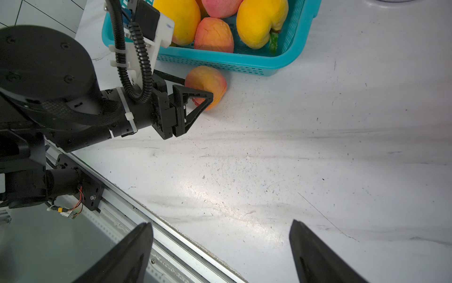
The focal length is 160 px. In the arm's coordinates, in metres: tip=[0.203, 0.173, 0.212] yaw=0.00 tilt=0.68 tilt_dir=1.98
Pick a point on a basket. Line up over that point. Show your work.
Basket: pixel (244, 62)
Where the gripper would land: (255, 189)
Error right in the picture ≈ 0.001 m
Error up in the picture ≈ 0.158 m
Picture right, in the arm's axes = (cos(yaw), sin(yaw)) = (cos(0.00), sin(0.00)) = (1.000, 0.000)
Picture up, in the arm's axes = (-sin(yaw), cos(yaw)) = (0.000, 1.000)
Move = error right × picture right + error up × picture up = 0.001 × (1.000, 0.000) + 0.158 × (0.000, 1.000) = (0.001, 0.158) m
Goal = tip + move = (0.203, 0.173) + (0.001, 0.158) = (0.204, 0.331) m
Length of the move = √(0.001² + 0.158²) = 0.158 m
Lined up before the move (within 0.02 m)? 0.158 ≥ 0.02, so no
